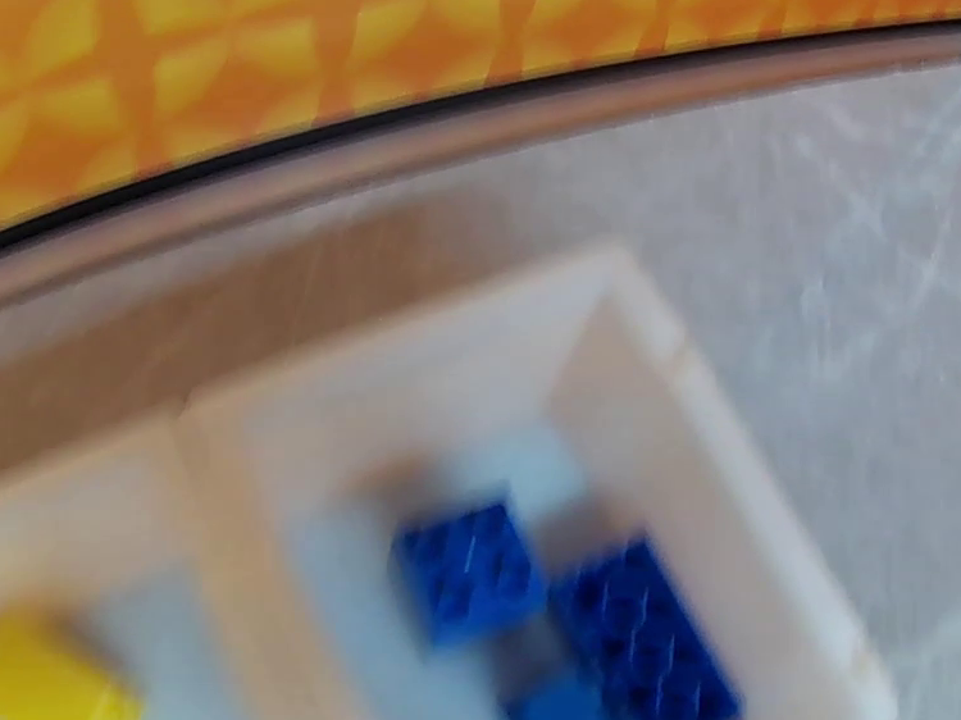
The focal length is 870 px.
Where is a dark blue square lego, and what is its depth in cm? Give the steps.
Pixel: (472, 575)
Endpoints: (410, 594), (529, 554)
Apparent size = sqrt((529 - 410)^2 + (594 - 554)^2) = 126 px
Actual size ≈ 3.2 cm
Distance = focal length * actual size / apparent size = 870 * 3.2 / 126 = 22.1 cm
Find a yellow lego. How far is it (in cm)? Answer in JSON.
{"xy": [39, 695], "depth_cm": 19.5}
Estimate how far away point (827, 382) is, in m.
0.30
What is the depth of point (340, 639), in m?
0.24
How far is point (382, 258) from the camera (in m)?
0.30
